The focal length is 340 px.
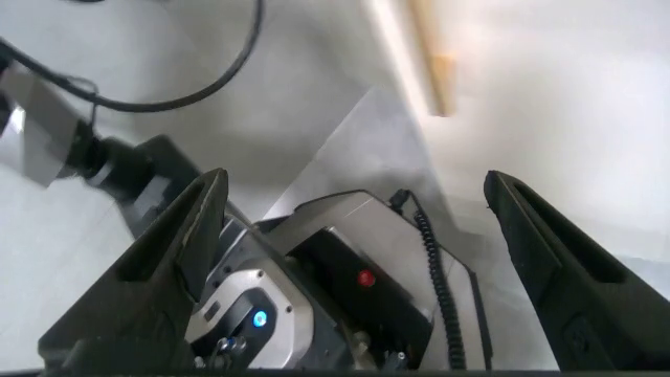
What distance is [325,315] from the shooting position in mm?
414

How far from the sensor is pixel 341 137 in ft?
3.245

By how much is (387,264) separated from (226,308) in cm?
27.3

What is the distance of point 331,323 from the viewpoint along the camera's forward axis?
411 mm

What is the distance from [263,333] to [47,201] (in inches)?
18.63

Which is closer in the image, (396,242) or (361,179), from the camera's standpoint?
(396,242)

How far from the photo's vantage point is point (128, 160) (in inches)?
18.82

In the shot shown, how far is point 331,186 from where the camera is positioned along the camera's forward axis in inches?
37.43

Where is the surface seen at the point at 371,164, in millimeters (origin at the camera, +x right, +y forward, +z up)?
(98, 930, 63)

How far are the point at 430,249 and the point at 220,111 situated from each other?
0.516m

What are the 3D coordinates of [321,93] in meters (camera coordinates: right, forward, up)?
(-0.033, 0.888, 0.245)

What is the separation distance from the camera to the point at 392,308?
1.781 feet

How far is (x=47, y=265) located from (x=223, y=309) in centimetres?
45.5

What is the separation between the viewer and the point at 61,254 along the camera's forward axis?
25.14 inches

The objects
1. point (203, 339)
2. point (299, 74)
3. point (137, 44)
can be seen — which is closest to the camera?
point (203, 339)

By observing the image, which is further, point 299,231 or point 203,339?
point 299,231

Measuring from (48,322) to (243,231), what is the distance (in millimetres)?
553

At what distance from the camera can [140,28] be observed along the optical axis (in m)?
0.567

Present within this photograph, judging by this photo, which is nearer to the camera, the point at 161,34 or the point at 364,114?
the point at 161,34

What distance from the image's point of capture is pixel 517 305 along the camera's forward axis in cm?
68.6

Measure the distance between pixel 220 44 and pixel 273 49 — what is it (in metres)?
0.119

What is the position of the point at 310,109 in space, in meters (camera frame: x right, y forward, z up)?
(-0.063, 0.892, 0.205)

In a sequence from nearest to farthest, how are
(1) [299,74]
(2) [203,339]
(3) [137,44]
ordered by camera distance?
(2) [203,339] < (3) [137,44] < (1) [299,74]
